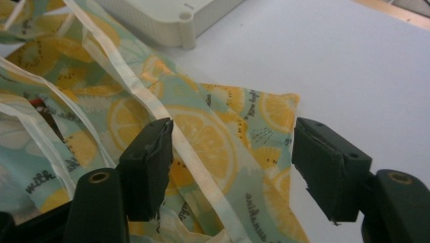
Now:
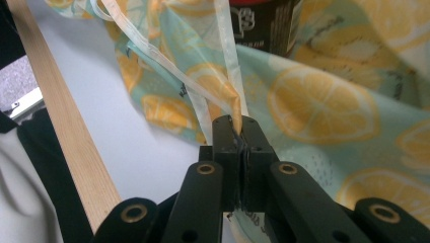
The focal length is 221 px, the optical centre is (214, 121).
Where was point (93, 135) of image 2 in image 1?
out of view
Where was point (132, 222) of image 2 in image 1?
on the gripper
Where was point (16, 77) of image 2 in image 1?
out of view
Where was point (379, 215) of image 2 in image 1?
on the gripper
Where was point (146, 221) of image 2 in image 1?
on the gripper
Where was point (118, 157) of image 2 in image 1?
out of view
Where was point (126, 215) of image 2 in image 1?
on the gripper
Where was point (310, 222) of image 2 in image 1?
on the gripper
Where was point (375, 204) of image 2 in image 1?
on the gripper
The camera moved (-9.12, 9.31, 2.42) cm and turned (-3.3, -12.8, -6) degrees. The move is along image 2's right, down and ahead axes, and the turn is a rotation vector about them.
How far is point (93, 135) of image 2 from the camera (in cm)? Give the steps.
Match in image 1: out of view, so can't triangulate
Depth ≈ 16.5 cm
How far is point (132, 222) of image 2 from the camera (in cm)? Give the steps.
Match in image 1: it moves with the camera, so can't triangulate
Depth ≈ 5.3 cm
